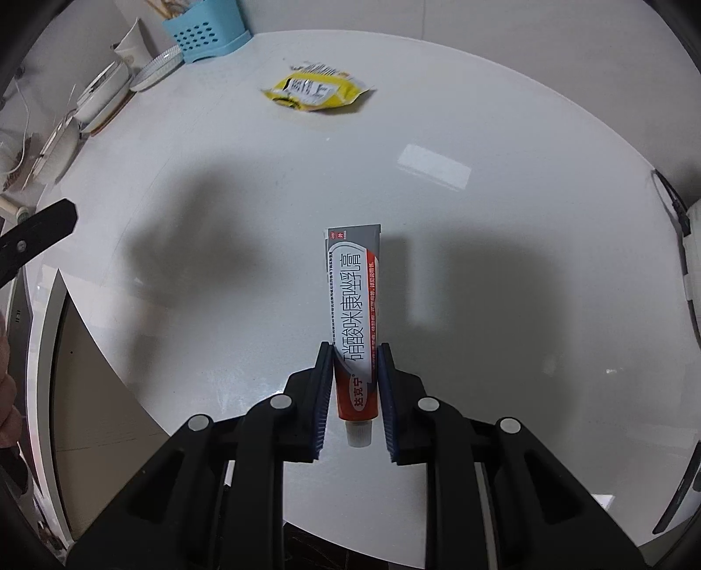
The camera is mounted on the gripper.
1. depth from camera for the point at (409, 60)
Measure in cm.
Along the camera's viewing axis, the point at (409, 60) is 24.4 cm out.
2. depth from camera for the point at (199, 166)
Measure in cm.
Along the camera's viewing axis, the point at (199, 166) is 22.9 cm out.
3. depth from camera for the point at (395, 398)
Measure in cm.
Along the camera's viewing axis, the point at (395, 398) is 8.0 cm out.
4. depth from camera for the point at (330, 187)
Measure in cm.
Along the camera's viewing axis, the point at (330, 187) is 20.3 cm out.
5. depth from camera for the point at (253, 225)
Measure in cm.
Along the camera's viewing axis, the point at (253, 225) is 20.2 cm out.
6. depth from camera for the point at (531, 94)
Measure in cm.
Along the camera's viewing axis, the point at (531, 94) is 21.9 cm out.
